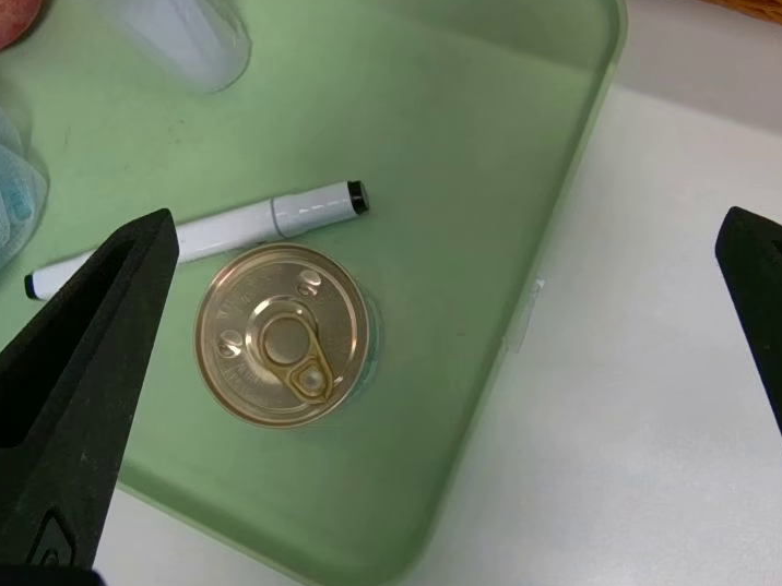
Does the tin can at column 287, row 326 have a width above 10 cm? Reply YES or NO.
NO
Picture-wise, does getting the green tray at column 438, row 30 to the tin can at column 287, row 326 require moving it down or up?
Down
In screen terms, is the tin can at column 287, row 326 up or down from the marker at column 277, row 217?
Down
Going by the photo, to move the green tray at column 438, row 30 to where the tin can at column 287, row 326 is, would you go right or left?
Left
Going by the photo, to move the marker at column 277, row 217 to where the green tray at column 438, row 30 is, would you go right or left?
Right
